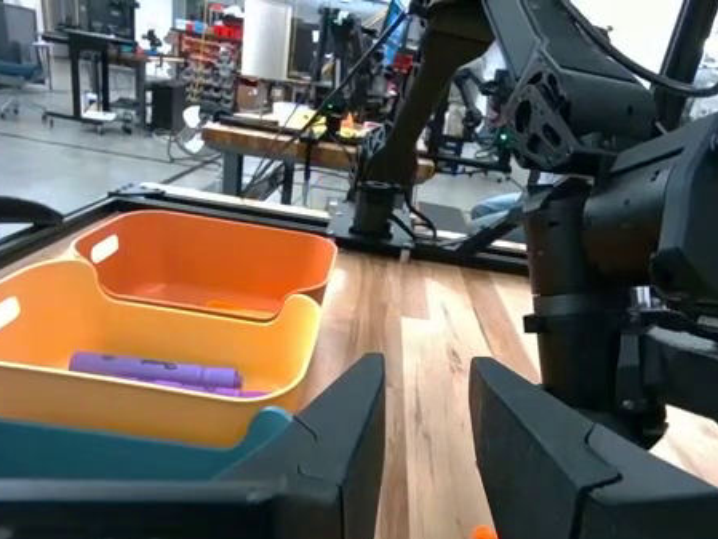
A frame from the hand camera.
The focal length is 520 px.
(1) Tell me how far into the scene the purple marker @ [197, 376] sits, measured from the camera. In cm, please.
Solution: 37.7cm
(2) How far must I translate sideways so my jaws align with the purple marker @ [197, 376] in cm?
Solution: 15.3cm left
